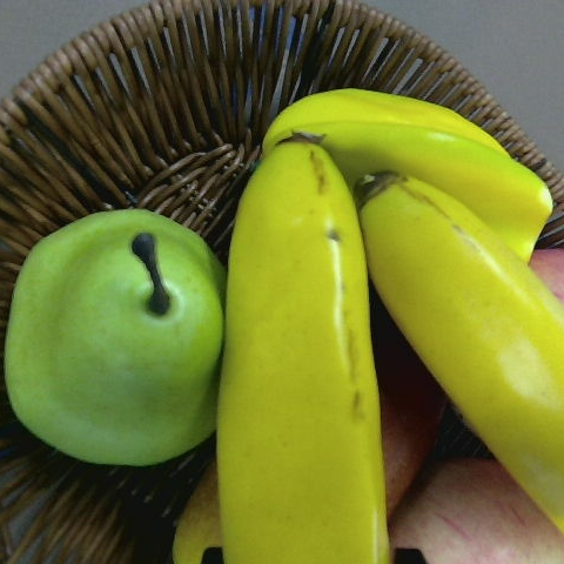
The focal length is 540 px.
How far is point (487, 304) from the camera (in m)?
0.139
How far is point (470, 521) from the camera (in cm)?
17.0
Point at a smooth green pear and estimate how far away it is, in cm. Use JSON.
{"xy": [115, 328], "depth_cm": 11.9}
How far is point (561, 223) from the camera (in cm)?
22.6
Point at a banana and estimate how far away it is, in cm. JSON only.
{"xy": [525, 375], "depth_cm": 13.6}
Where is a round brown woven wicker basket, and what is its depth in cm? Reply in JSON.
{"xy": [149, 112], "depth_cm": 18.7}
